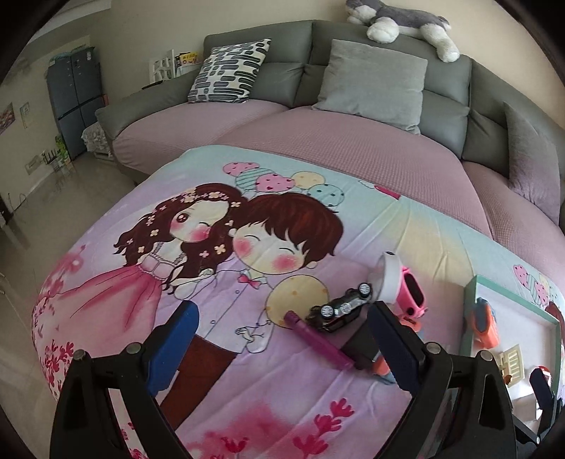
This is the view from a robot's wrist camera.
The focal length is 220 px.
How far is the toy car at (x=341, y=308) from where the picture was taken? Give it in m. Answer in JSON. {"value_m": 0.18}
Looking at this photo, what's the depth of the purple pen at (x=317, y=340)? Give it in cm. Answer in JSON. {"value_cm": 18}
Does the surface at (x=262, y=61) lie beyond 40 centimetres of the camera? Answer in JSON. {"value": true}
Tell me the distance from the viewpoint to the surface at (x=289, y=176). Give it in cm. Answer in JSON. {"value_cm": 36}
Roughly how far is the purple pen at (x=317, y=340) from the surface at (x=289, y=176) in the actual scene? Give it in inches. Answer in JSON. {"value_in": 11}
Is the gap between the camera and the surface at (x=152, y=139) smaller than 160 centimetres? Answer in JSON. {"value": true}
